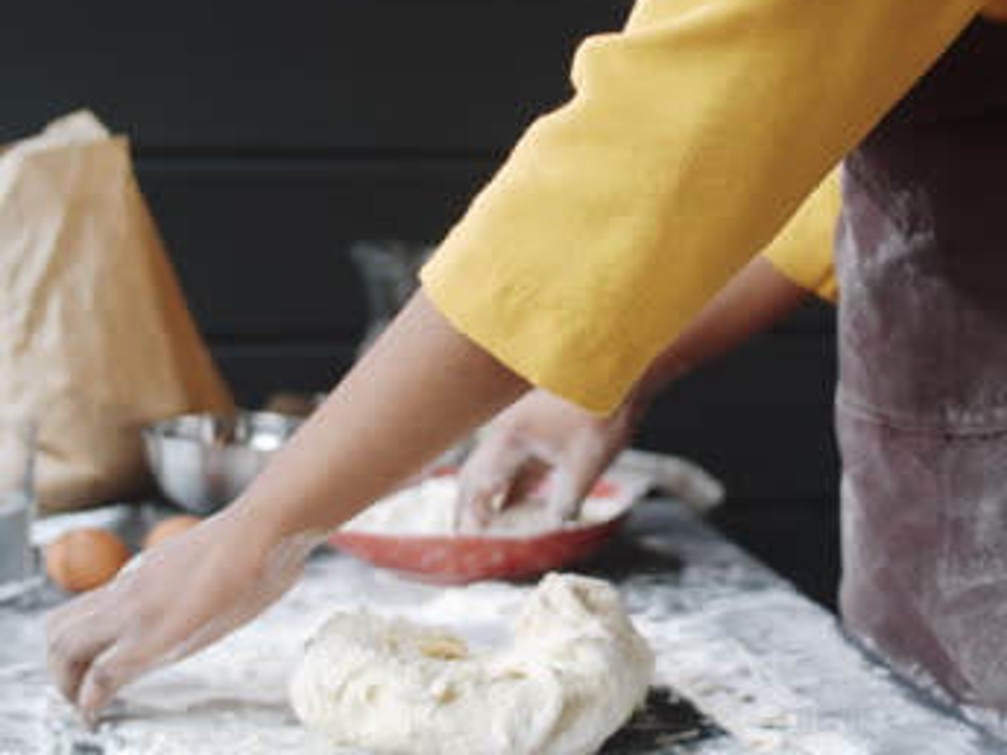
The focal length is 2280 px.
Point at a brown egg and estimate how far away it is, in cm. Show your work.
Pixel: (83, 560)
Opposite edges: (45, 563), (127, 551)
Apparent span = sqrt((127 - 45)**2 + (563 - 551)**2) = 83 px
Actual span ~ 5.9 cm
Distance = focal length * actual span / apparent span = 2280 * 5.9 / 83 = 162.1 cm
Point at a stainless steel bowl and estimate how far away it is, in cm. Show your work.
Pixel: (212, 455)
Opposite edges: (153, 472), (302, 422)
Apparent span = sqrt((302 - 153)**2 + (472 - 422)**2) = 157 px
Actual span ~ 12.5 cm
Distance = focal length * actual span / apparent span = 2280 * 12.5 / 157 = 181.5 cm
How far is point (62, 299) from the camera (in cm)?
186.3
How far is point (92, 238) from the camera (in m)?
1.888
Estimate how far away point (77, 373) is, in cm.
185.6
